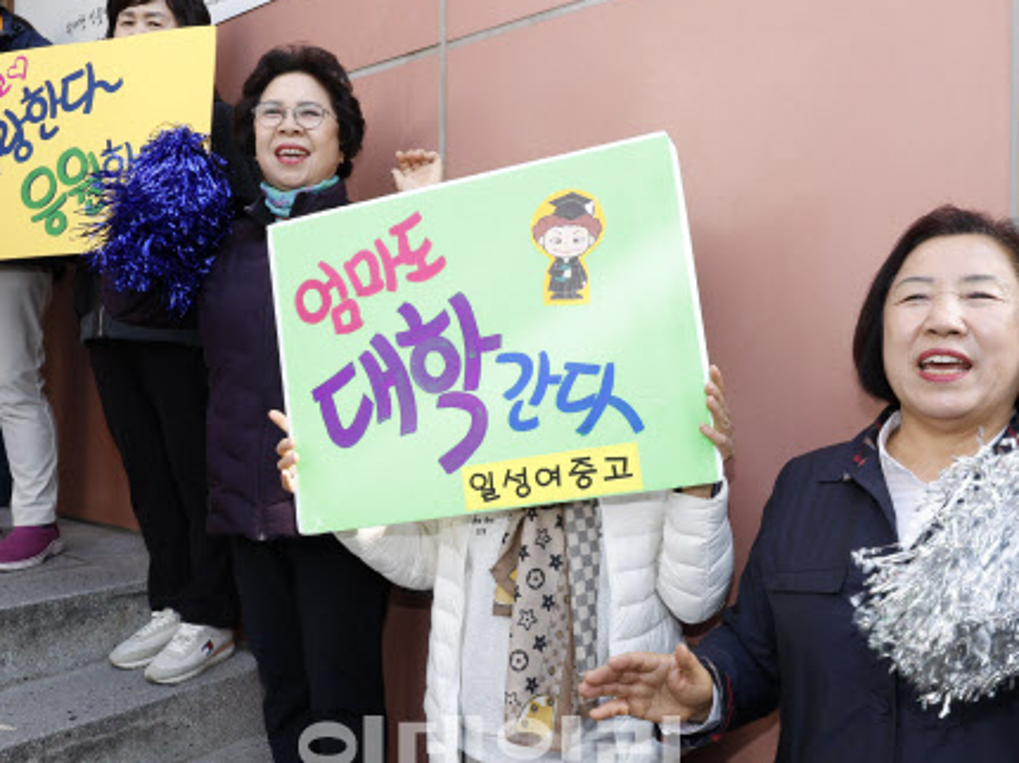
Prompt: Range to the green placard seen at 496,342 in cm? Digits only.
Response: 145

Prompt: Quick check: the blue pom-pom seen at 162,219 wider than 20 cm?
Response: yes

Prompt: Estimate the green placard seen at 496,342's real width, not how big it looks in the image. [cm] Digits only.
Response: 58

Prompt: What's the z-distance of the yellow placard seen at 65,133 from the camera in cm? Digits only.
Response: 210

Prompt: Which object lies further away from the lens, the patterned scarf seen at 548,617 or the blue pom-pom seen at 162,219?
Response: blue pom-pom

